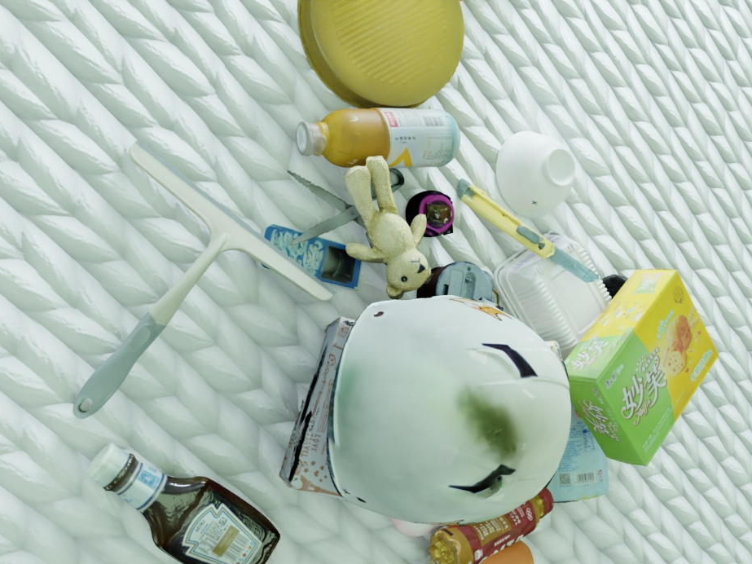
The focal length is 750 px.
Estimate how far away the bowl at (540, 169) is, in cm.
98.7
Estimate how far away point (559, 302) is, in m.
0.959
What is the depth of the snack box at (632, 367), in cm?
96.5
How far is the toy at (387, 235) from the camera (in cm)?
82.5
